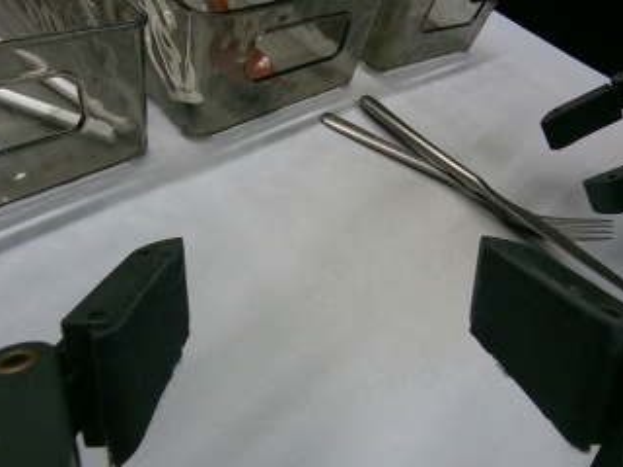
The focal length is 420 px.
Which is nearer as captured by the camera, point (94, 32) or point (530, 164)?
point (94, 32)

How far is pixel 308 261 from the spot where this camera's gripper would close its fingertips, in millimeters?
104

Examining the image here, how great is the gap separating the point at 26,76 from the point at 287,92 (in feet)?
0.512

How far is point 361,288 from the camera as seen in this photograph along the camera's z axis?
8.44 inches

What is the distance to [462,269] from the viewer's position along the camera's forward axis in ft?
0.789

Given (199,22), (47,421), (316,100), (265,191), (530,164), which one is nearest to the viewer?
(47,421)

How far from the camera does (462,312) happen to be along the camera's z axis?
222 mm

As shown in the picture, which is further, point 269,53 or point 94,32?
point 269,53

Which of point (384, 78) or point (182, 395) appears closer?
point (182, 395)

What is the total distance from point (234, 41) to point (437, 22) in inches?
8.31

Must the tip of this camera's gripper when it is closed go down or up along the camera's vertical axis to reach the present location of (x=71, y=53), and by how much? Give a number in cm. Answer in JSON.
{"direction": "up", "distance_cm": 7.8}

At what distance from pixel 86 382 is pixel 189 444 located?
0.103m

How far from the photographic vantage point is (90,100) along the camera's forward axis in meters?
0.182

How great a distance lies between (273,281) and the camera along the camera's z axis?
20.4cm

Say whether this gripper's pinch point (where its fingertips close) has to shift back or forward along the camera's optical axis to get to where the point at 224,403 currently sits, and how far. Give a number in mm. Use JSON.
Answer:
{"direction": "forward", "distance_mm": 50}

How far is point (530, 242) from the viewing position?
0.893 ft

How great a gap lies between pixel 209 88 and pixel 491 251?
7.06 inches

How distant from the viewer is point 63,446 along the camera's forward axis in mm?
46

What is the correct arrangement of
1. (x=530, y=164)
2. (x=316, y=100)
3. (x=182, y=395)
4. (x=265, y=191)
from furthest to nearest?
(x=530, y=164), (x=316, y=100), (x=265, y=191), (x=182, y=395)

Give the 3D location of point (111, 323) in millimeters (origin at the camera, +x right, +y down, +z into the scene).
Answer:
(-31, 14, 64)

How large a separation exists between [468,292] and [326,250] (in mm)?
81

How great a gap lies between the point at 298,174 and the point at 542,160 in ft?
0.672

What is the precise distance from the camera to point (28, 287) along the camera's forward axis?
0.171 meters

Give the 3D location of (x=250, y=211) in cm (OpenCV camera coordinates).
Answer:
(-3.3, -1.2, 22.7)

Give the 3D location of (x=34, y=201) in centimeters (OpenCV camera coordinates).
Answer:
(-13.2, -1.5, 19.6)

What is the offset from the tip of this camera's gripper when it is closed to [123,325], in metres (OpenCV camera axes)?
(-0.036, 0.007, -0.048)

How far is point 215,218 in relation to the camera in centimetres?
21.8
